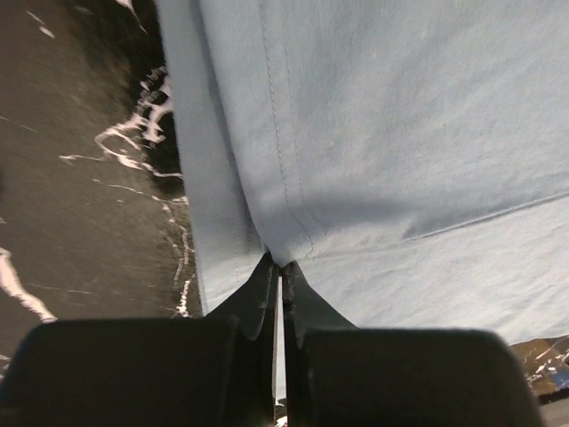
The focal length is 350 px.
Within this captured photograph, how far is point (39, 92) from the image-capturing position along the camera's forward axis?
0.100 metres

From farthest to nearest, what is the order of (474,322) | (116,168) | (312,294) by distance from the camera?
(474,322) → (116,168) → (312,294)

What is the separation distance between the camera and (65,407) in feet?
0.094

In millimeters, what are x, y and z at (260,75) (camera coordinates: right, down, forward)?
(-8, -45, 111)

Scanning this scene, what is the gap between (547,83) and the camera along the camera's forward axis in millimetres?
136

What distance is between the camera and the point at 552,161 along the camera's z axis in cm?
16.3

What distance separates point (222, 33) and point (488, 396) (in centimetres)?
10.5

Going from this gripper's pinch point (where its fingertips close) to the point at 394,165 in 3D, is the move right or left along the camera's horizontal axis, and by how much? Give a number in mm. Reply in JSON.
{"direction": "right", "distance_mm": 48}

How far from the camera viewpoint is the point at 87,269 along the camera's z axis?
0.143 m

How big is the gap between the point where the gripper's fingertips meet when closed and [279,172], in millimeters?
39

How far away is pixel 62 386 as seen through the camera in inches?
1.17

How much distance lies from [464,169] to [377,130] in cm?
5.1

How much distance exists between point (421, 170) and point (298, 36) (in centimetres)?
7.9

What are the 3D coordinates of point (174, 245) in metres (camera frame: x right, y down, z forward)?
(-0.047, 0.012, 0.146)

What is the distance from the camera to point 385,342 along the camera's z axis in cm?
3.2

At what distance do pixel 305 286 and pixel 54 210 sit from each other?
94 millimetres

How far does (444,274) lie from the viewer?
0.665 ft

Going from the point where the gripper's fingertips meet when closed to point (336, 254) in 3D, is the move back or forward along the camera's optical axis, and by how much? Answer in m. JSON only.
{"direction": "forward", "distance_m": 0.022}

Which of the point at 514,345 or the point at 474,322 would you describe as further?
the point at 514,345

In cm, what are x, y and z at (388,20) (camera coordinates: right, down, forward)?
(3.3, -6.2, 10.9)

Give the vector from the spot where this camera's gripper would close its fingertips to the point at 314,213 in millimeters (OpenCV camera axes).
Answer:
(14, -21, 2)

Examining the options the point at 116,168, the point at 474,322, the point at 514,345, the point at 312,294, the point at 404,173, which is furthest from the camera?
the point at 514,345

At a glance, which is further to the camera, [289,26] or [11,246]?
[11,246]

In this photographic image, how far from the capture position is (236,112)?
4.57 inches

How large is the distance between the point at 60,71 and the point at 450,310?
9.52 inches

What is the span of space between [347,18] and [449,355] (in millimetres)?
105

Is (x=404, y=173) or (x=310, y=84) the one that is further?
(x=404, y=173)
